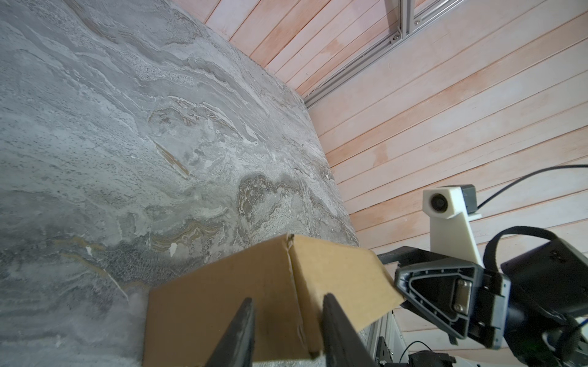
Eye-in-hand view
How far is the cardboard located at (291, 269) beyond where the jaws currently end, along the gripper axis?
0.9cm
